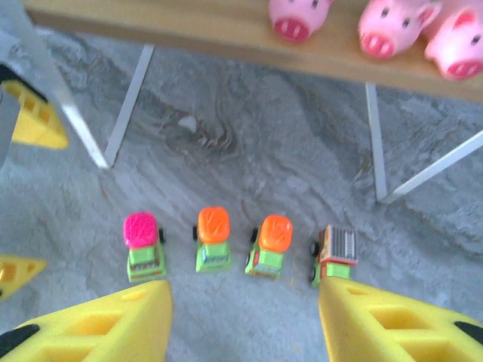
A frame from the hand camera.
(1) Suppose a hand presses on the camera-view left side of the gripped pig seen at (453, 35) and shoves it sideways; will the gripped pig seen at (453, 35) go toward the gripper or away from the gripper?
Solution: away from the gripper
(2) Annotating this image, I draw a line starting at the gripped pig seen at (453, 35) and ending at the gripper. Does it head right or left?
Solution: left
